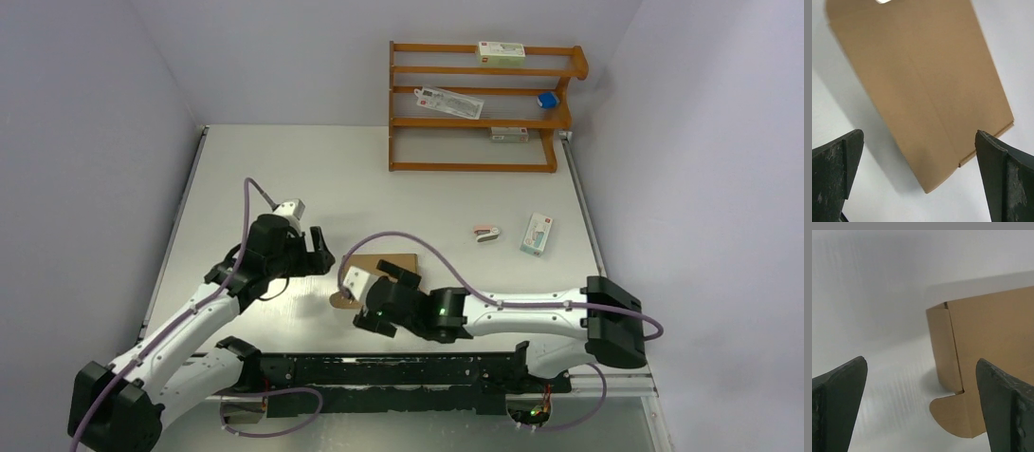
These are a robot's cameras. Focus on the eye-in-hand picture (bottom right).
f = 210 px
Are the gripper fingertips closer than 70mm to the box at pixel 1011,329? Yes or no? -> No
